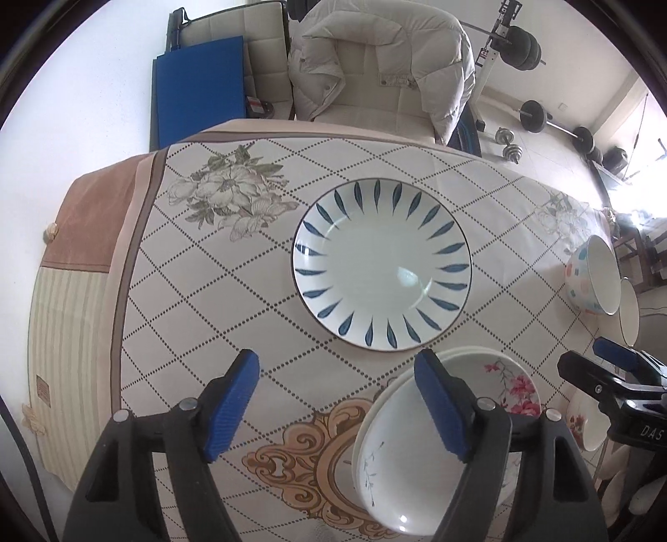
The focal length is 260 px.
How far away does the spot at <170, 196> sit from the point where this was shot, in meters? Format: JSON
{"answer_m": 0.290}
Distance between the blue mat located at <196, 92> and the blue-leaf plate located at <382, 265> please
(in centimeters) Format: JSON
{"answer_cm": 78.7}
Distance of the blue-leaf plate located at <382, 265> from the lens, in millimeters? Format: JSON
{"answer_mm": 263}
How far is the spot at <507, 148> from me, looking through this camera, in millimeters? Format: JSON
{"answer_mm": 1141}
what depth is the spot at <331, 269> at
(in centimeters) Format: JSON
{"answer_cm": 26.0}
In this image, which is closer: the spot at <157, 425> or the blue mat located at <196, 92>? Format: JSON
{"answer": "spot at <157, 425>"}
